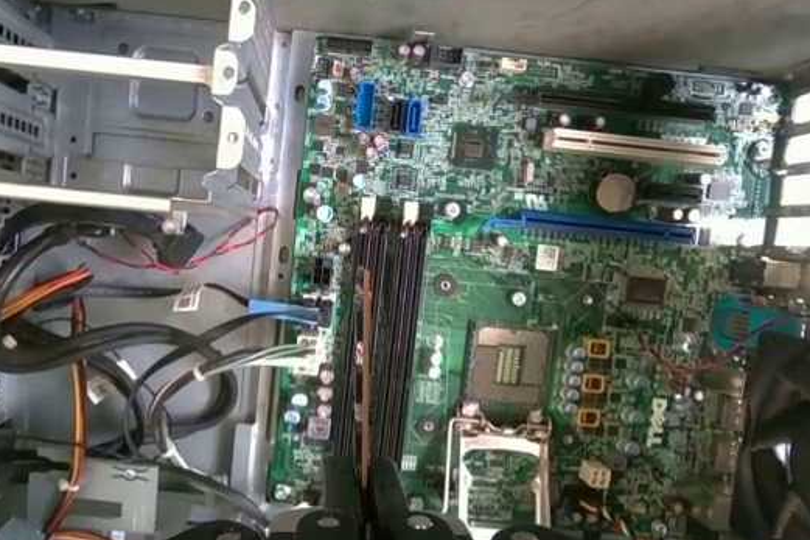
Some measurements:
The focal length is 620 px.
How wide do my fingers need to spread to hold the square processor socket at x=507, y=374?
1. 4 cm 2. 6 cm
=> 1.
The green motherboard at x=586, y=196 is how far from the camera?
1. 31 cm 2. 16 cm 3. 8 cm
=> 1.
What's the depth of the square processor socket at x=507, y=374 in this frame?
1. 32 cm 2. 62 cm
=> 1.
